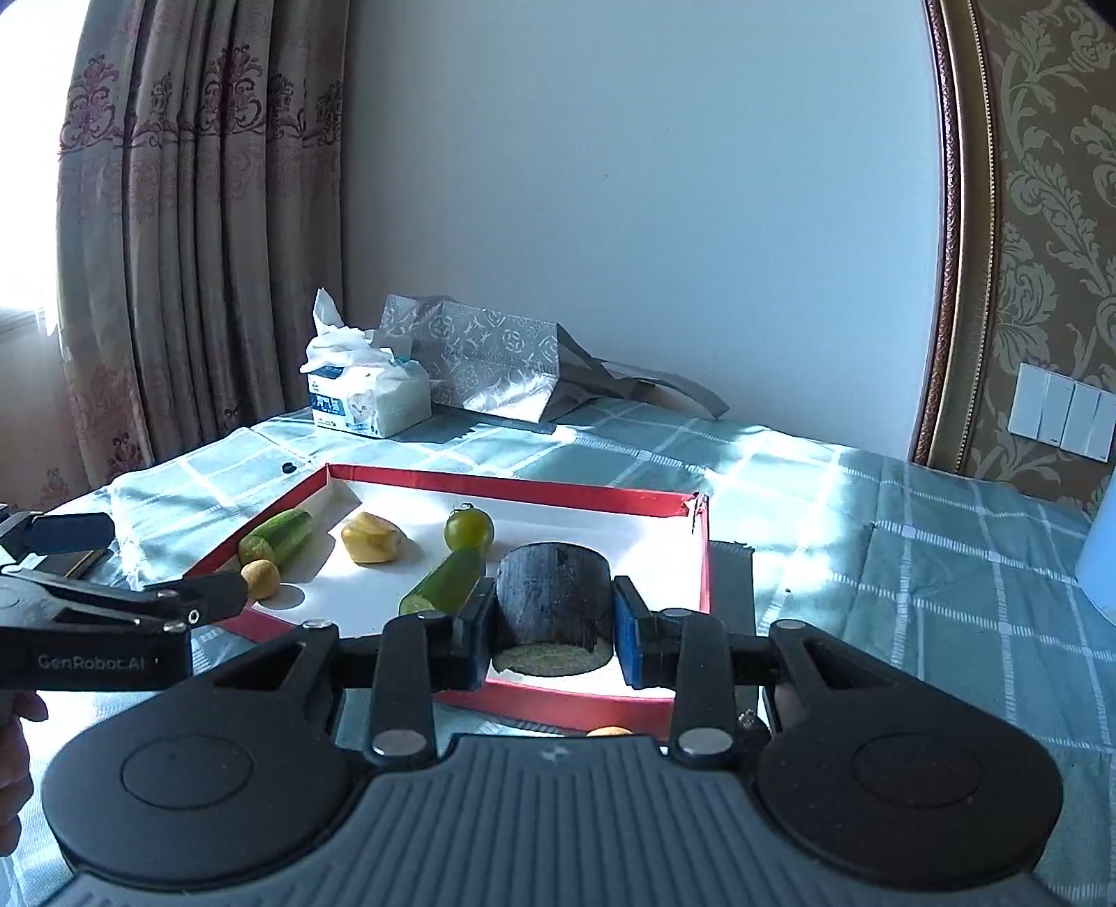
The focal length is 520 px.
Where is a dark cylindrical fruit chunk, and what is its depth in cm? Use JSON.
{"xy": [554, 599], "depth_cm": 12.0}
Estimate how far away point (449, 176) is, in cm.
93.2
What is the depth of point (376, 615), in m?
0.300
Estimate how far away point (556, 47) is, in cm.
70.7
